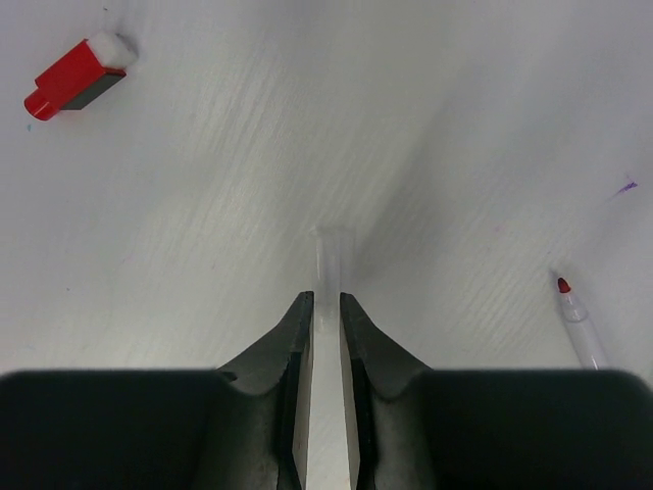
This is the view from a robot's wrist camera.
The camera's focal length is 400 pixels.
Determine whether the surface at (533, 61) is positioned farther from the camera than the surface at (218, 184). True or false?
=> False.
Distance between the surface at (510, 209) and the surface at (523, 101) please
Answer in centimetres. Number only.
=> 3.6
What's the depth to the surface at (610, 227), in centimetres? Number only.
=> 14.0
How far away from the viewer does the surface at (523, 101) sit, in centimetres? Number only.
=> 12.9
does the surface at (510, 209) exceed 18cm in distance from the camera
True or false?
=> False.
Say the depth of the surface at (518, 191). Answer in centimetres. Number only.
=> 13.8
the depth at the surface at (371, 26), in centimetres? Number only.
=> 12.5
